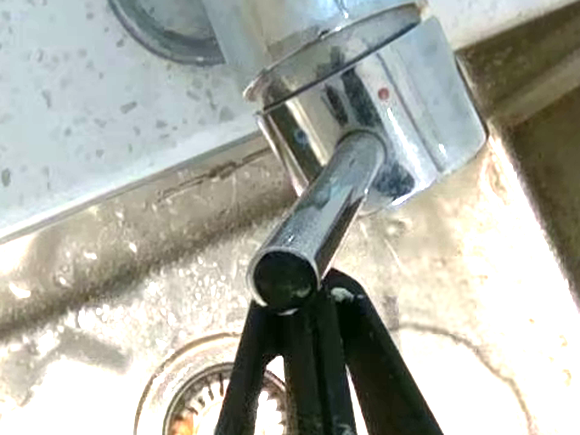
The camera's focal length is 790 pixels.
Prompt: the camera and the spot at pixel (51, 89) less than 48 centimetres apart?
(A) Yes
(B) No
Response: A

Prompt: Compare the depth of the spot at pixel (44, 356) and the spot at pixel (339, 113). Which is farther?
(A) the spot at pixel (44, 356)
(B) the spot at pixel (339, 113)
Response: A

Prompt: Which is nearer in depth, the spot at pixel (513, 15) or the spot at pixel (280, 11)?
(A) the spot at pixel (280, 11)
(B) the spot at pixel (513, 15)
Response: A

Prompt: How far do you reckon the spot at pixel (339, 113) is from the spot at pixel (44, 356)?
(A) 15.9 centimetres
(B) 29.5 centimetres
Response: B

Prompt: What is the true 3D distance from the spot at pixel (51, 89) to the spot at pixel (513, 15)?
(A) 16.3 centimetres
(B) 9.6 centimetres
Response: A

